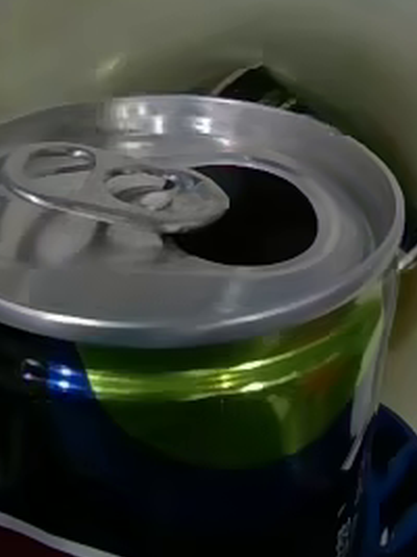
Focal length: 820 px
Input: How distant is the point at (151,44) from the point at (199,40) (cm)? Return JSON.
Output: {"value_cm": 1.9}
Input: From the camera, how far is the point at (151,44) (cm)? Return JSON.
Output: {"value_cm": 28.3}
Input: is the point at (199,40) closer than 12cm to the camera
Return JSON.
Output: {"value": false}
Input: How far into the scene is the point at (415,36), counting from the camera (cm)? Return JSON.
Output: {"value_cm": 26.3}
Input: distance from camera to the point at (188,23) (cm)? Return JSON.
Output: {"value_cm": 27.7}
